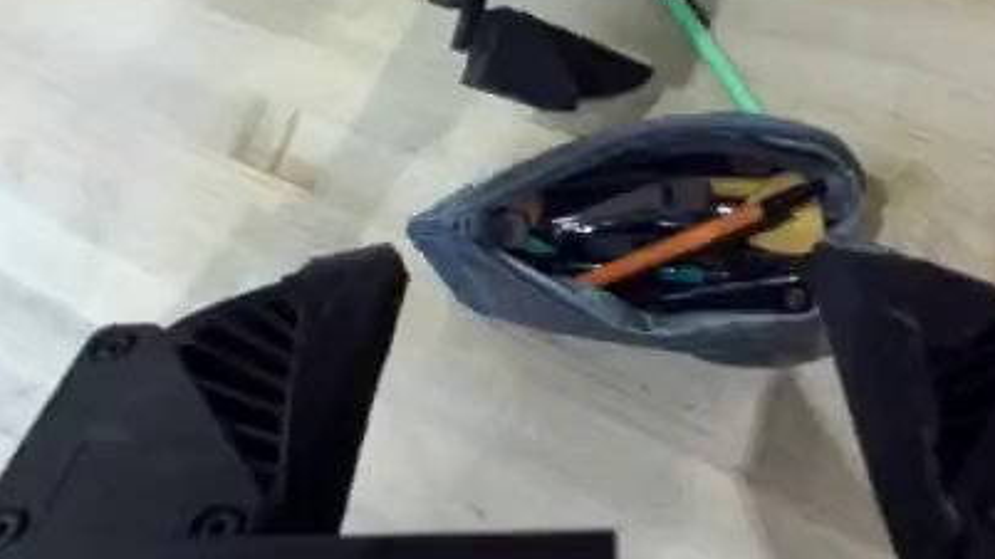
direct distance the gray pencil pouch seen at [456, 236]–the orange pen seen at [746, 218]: 13.9cm
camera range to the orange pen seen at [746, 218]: 43.7cm
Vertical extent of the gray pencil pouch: 9.6cm
